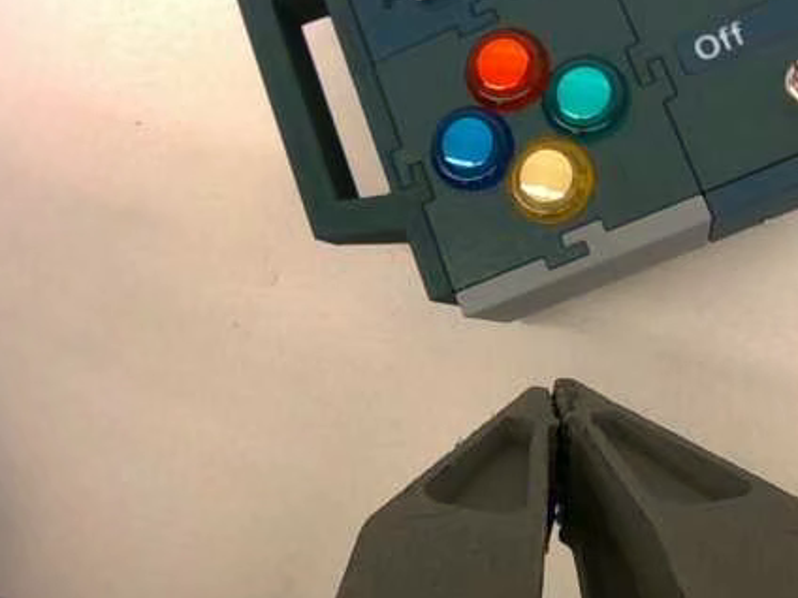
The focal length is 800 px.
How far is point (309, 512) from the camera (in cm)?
40.3
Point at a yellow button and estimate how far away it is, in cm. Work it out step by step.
Pixel: (554, 172)
Edge pixels: (510, 181), (593, 181)
Size in pixels = 593 - 510 = 83 px
Physical size: about 3.0 cm
Distance from the camera = focal length * physical size / size in pixels = 800 * 3.0 / 83 = 28.9 cm
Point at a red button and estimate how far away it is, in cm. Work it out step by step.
Pixel: (509, 64)
Edge pixels: (467, 69), (548, 69)
Size in pixels = 548 - 467 = 81 px
Physical size: about 3.1 cm
Distance from the camera = focal length * physical size / size in pixels = 800 * 3.1 / 81 = 30.6 cm
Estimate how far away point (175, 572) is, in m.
0.418
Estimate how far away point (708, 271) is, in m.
0.369
